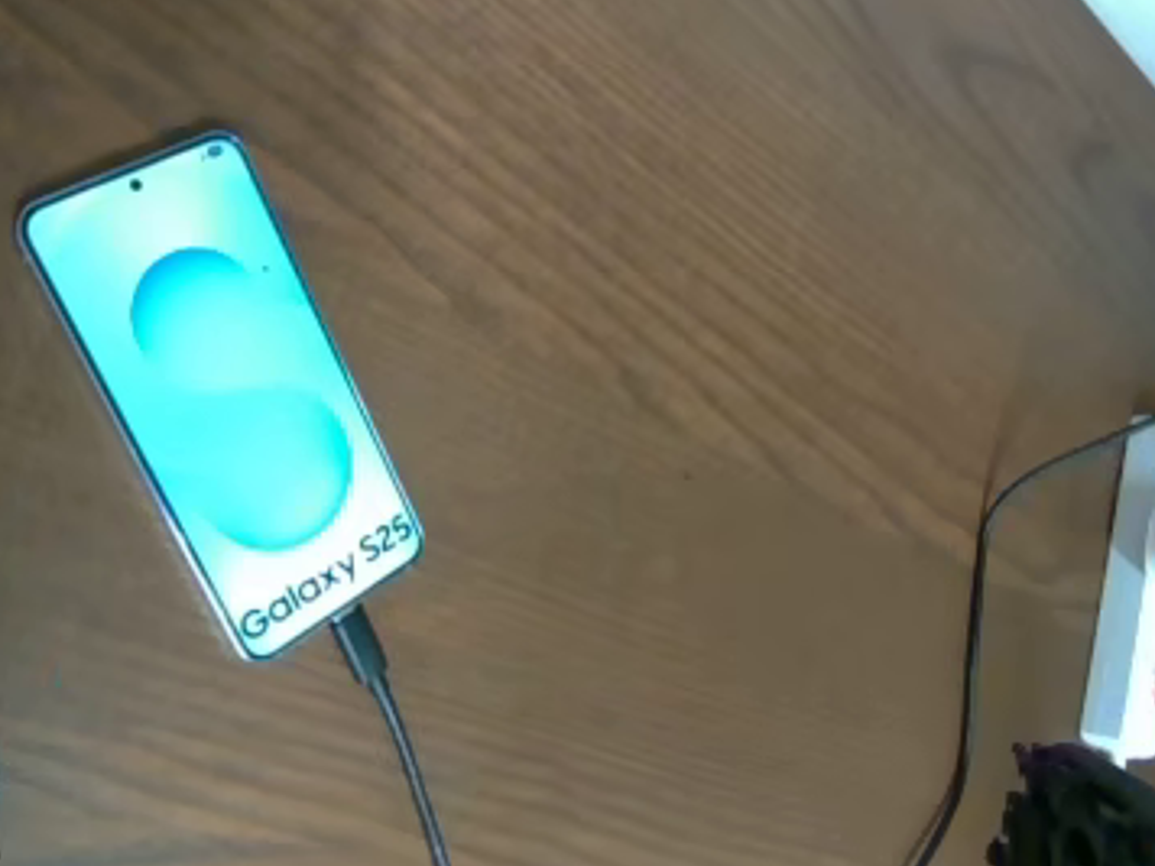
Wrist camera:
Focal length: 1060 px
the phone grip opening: 7 centimetres
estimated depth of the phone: 30 centimetres
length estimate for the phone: 14 centimetres
